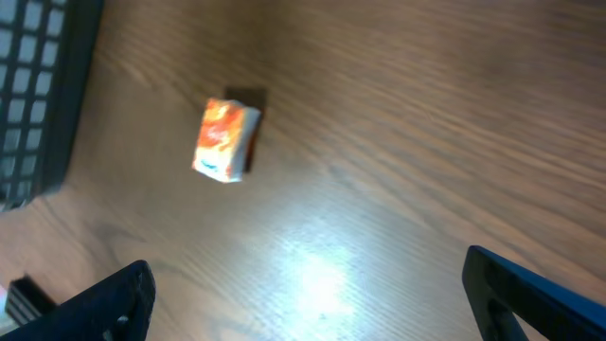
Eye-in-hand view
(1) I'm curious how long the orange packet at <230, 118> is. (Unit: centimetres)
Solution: 7.6 centimetres
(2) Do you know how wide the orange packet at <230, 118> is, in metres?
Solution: 0.050 metres
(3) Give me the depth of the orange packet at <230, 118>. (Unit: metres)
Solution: 0.284 metres
